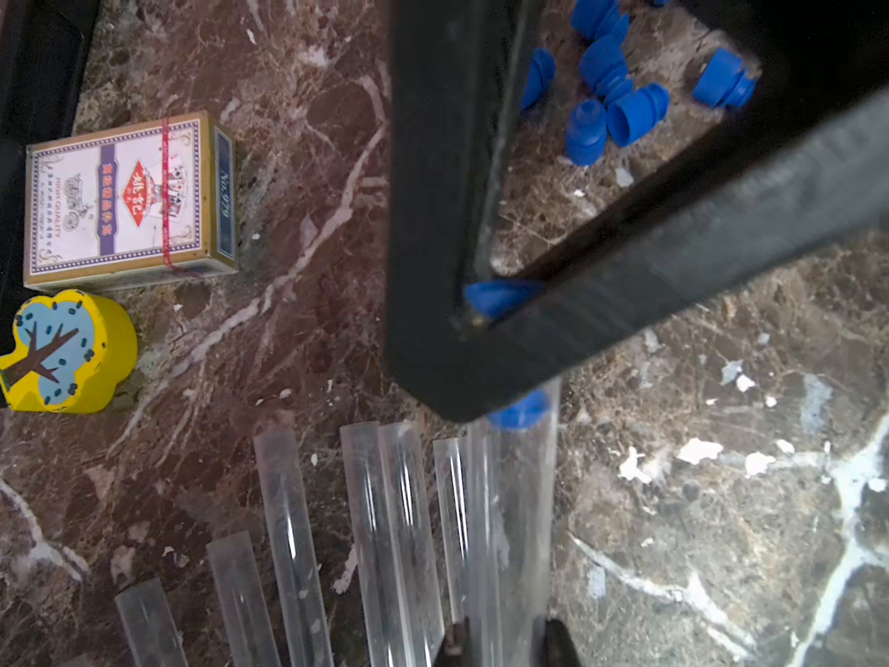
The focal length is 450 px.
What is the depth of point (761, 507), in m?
0.161
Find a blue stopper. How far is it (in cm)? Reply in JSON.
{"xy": [637, 109], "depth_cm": 16.5}
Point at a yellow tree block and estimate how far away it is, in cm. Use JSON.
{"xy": [69, 362], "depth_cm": 18.9}
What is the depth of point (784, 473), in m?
0.160
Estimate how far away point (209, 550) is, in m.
0.187
